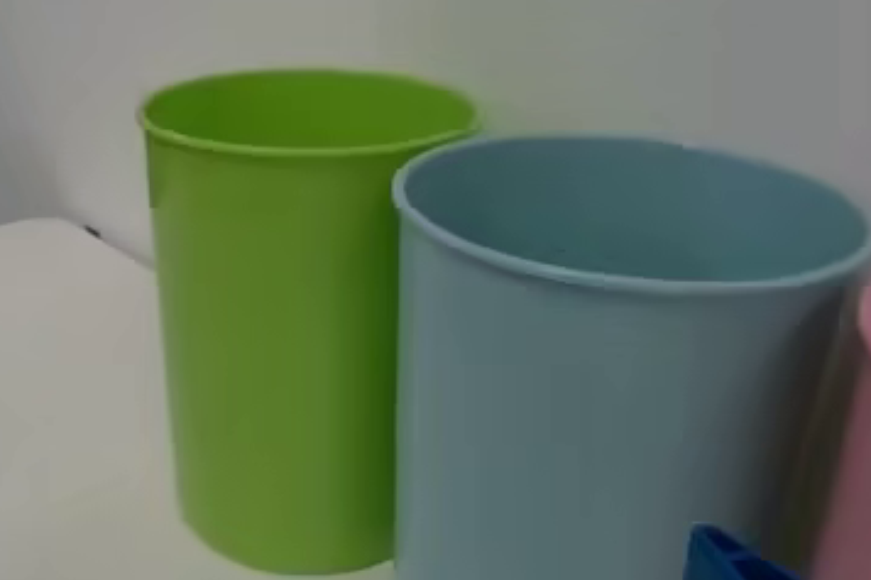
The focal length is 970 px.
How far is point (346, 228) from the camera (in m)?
0.402
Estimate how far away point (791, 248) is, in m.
0.366
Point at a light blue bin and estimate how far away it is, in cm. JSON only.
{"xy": [573, 365], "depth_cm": 28.8}
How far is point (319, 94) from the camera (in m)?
0.539
